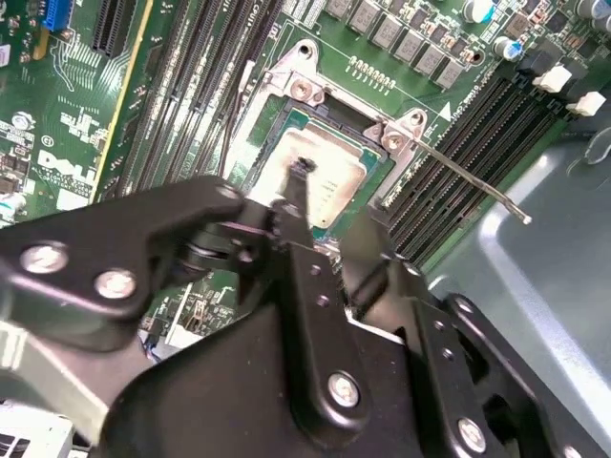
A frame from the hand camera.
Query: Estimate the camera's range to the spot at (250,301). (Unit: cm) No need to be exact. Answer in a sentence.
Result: The distance from the camera to the spot at (250,301) is 10 cm.
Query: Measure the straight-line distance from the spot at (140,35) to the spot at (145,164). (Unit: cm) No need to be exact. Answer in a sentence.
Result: The distance of the spot at (140,35) from the spot at (145,164) is about 7 cm.
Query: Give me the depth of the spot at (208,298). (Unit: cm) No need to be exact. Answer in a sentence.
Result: From the lens, the spot at (208,298) is about 22 cm away.
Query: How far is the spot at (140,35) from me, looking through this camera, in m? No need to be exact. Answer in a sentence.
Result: The depth of the spot at (140,35) is 0.11 m.
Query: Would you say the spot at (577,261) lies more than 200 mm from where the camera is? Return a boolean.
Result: false
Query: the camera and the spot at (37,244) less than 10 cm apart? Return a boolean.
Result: true
